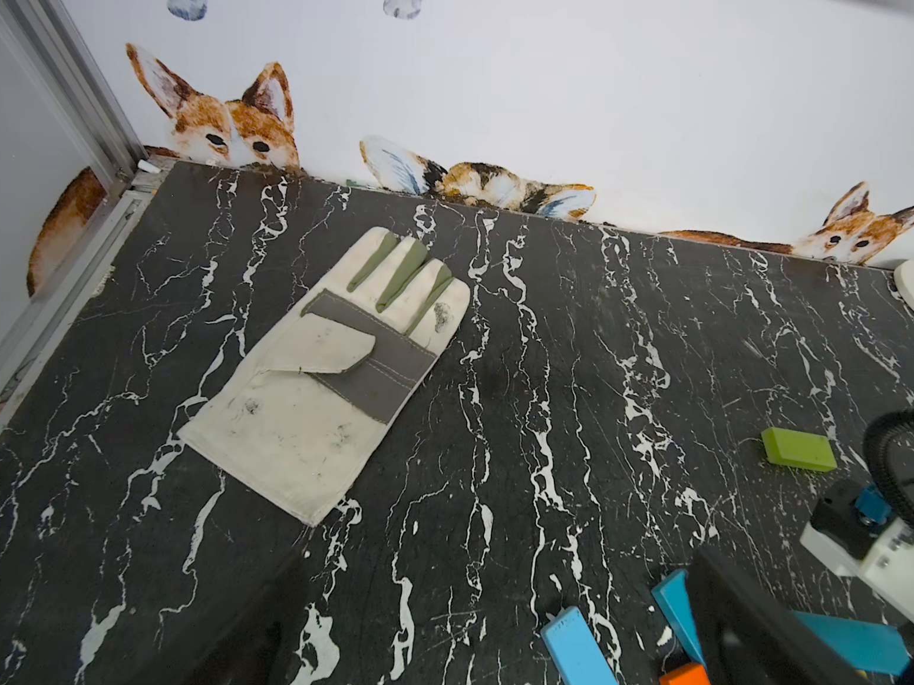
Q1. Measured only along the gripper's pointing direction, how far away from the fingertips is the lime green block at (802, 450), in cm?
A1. 22.9 cm

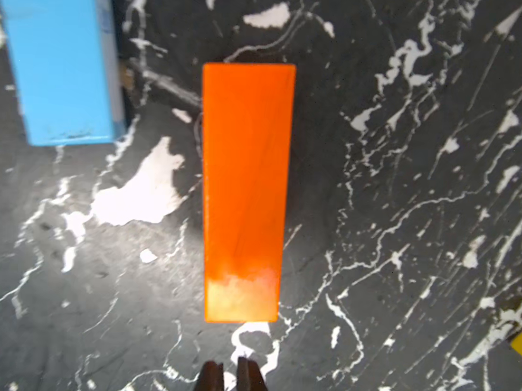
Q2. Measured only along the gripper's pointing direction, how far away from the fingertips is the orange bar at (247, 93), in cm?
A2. 4.0 cm

